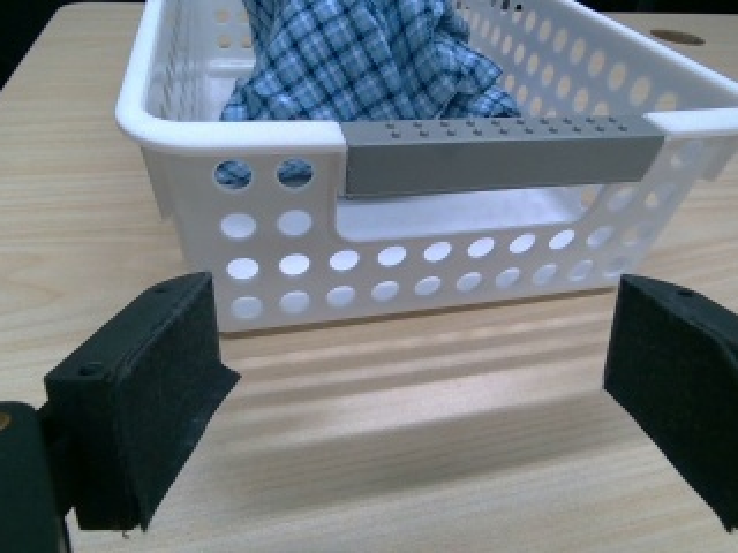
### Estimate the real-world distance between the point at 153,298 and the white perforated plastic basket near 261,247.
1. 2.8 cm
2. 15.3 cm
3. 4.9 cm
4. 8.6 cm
3

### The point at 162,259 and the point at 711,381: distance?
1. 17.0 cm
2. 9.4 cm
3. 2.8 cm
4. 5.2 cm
1

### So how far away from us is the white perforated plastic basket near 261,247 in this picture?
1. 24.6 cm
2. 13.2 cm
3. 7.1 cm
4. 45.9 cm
2

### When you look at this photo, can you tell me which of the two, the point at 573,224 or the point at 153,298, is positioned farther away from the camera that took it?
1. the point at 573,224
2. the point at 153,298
1

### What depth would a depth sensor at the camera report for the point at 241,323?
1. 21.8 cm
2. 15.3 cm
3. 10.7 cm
2

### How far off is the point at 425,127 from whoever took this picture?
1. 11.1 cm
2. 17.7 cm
1

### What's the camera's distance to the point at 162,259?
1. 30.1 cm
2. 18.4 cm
2

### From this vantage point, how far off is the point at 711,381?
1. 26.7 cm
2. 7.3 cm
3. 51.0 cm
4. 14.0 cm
2

